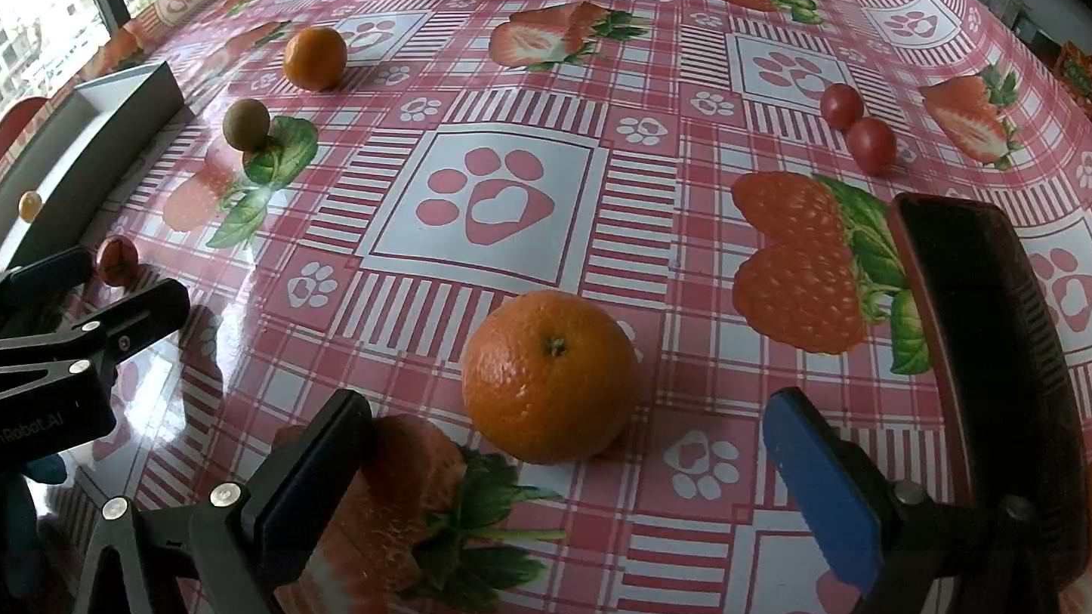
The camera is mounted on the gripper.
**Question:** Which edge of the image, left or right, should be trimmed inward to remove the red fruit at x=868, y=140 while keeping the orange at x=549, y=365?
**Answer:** right

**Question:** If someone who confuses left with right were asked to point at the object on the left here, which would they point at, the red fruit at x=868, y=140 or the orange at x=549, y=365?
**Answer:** the red fruit

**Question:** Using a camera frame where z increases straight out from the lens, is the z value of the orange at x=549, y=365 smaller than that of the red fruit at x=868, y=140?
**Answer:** yes

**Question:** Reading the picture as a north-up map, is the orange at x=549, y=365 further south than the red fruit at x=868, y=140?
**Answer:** yes

